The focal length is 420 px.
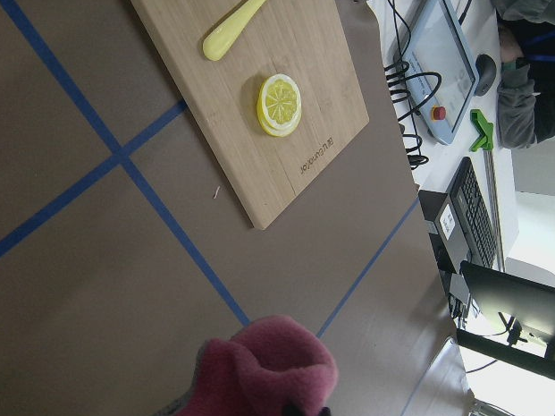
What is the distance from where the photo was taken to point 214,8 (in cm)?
39.0

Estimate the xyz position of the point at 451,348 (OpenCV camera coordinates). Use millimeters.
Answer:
(422, 340, 1007)

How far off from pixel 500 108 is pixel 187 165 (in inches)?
44.31

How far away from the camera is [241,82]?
426 millimetres

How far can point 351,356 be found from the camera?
0.695 m

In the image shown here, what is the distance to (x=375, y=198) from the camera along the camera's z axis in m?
0.666

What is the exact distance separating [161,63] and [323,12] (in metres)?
0.220

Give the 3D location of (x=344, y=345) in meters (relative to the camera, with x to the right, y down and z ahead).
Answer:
(0.109, 0.223, 0.675)

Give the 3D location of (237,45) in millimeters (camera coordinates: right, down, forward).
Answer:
(-40, -162, 414)

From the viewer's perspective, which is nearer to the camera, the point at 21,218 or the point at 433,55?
the point at 21,218

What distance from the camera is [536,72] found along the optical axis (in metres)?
1.214

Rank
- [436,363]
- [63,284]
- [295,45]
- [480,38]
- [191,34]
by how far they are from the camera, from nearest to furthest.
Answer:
1. [63,284]
2. [191,34]
3. [295,45]
4. [436,363]
5. [480,38]

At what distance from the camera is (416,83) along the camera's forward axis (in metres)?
0.832

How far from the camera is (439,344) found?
95.1cm

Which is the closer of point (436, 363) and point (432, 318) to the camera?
point (432, 318)

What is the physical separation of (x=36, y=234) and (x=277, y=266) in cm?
28.4

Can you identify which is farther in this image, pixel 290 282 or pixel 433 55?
pixel 433 55

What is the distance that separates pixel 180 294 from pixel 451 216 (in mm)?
742

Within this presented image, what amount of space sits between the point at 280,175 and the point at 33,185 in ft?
0.835

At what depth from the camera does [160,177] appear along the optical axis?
39.9 cm

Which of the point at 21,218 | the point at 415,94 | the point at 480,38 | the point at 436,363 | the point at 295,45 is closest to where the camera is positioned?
the point at 21,218

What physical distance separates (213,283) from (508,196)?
1309 millimetres

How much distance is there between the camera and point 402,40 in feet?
2.647
